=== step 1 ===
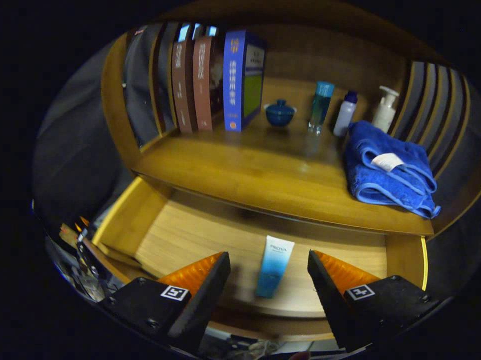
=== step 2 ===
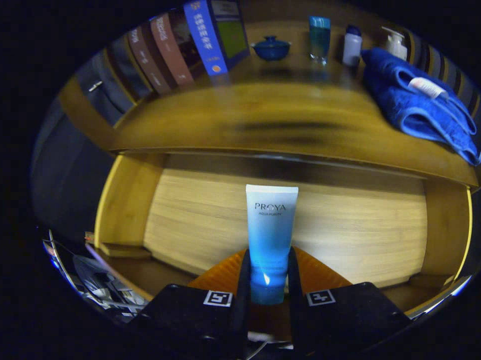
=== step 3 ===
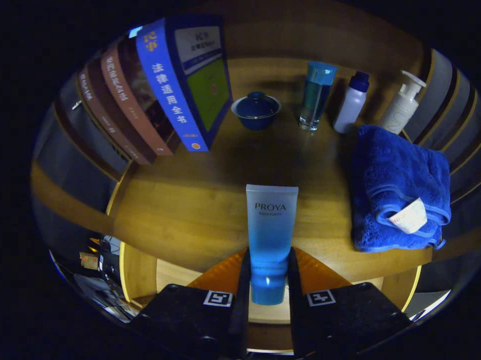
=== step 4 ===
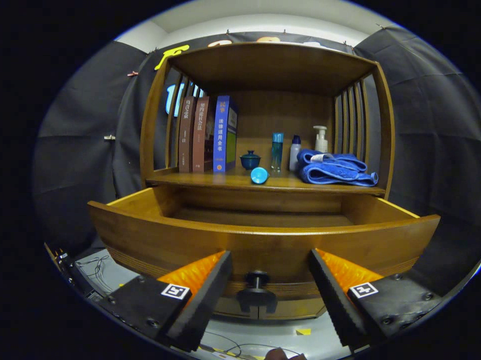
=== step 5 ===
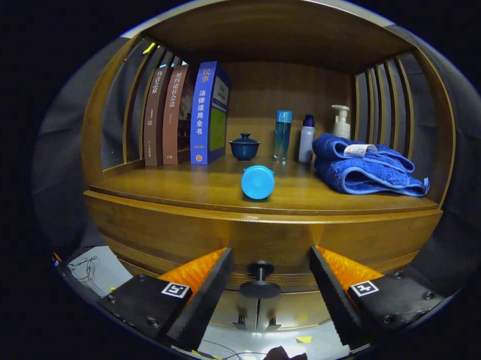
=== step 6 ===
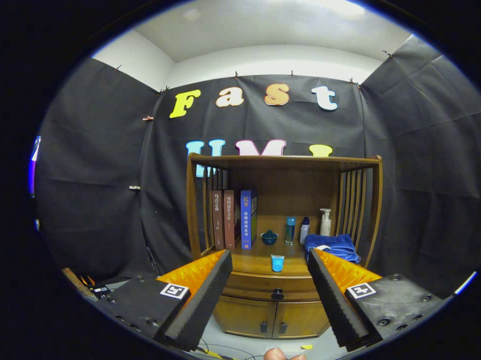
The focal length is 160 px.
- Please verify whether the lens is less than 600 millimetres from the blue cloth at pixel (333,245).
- Yep.
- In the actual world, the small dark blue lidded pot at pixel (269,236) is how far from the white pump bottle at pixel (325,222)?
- 244 millimetres.
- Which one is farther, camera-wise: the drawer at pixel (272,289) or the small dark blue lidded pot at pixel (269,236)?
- The small dark blue lidded pot.
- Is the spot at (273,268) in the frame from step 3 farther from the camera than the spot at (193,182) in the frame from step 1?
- Nope.
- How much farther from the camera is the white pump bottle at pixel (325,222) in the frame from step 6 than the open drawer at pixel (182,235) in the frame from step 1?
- 309 millimetres.
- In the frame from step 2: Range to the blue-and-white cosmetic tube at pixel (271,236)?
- 114 millimetres.
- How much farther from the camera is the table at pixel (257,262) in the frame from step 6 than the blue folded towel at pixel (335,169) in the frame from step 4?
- 175 millimetres.
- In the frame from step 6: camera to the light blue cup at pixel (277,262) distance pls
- 436 millimetres.
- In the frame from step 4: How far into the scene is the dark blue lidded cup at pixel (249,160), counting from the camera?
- 510 millimetres.
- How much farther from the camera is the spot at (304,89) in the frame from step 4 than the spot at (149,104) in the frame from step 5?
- 238 millimetres.
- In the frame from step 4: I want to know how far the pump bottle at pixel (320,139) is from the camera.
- 485 millimetres.
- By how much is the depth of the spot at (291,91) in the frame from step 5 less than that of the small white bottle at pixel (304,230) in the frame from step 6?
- 212 millimetres.
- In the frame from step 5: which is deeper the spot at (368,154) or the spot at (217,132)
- The spot at (217,132).
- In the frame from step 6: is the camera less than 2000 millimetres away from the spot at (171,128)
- Yep.
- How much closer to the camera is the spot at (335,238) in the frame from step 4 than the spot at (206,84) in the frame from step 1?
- 137 millimetres.
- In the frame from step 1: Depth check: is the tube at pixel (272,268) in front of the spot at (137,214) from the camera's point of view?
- Yep.
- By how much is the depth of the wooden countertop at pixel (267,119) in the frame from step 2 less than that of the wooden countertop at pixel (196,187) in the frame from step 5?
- 49 millimetres.
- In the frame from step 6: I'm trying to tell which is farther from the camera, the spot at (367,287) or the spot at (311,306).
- The spot at (311,306).
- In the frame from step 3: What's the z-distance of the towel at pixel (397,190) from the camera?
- 100 millimetres.
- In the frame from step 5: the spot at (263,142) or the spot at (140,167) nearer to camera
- The spot at (140,167).
